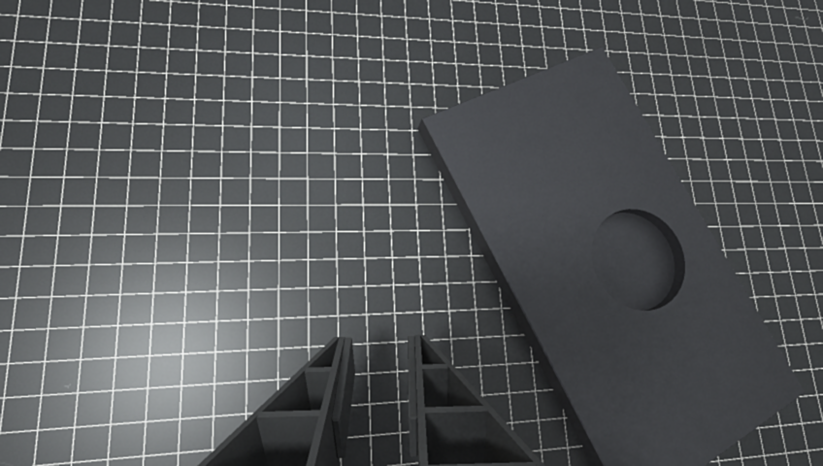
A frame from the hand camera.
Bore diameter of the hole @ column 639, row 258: 47 millimeters
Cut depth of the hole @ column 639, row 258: 7 millimeters
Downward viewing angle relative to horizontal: 74 degrees
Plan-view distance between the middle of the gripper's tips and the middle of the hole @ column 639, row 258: 127 millimeters
